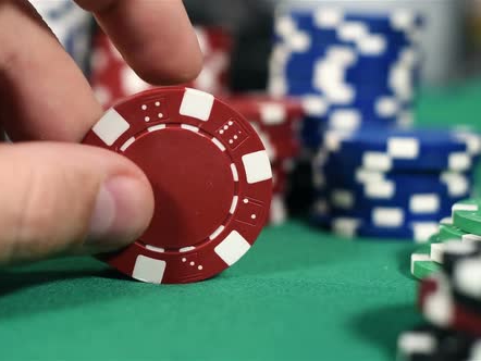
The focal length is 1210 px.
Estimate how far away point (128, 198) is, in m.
0.216
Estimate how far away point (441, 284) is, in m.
0.191
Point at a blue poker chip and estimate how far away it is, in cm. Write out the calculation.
Location: (391, 199)
Endpoints: (317, 191), (468, 197)
Size in pixels = sqrt((468 - 317)^2 + (197 - 191)^2) = 151 px
Actual size: about 3.7 cm
Depth = focal length * actual size / size in pixels = 1210 * 3.7 / 151 = 29.6 cm
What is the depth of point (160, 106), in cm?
23.1
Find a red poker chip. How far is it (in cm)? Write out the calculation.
Location: (188, 183)
Endpoints: (171, 87), (208, 276)
Size in pixels = sqrt((208 - 171)^2 + (276 - 87)^2) = 193 px
Actual size: about 3.7 cm
Depth = focal length * actual size / size in pixels = 1210 * 3.7 / 193 = 23.2 cm
